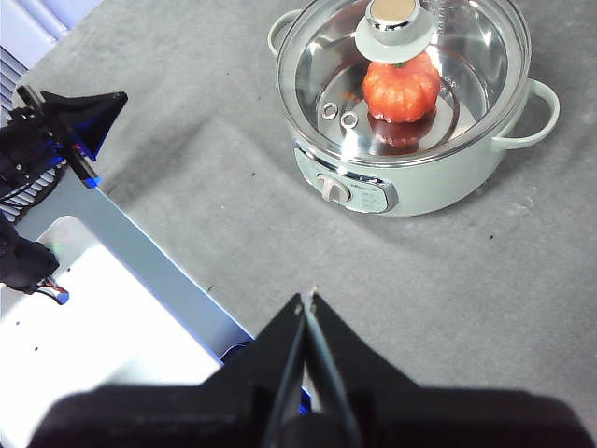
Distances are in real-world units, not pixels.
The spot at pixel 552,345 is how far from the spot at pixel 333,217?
261 millimeters.
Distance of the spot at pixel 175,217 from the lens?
559 millimeters.
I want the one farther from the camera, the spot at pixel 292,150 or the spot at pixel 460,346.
The spot at pixel 292,150.
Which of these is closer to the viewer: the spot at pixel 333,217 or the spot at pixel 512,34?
The spot at pixel 512,34.
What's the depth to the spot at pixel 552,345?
406 millimeters.
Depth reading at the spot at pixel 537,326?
415 millimeters.
